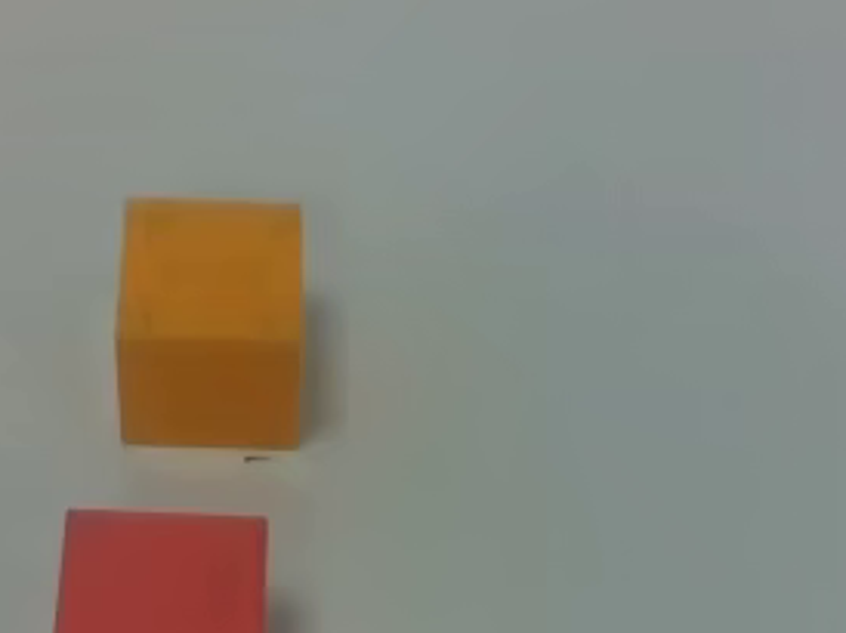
the orange cube near 208,313_width: 40 millimeters
the orange cube near 208,313 tip-to-tip length: 56 millimeters
the red cube near 159,628 → the orange cube near 208,313 length: 83 millimeters
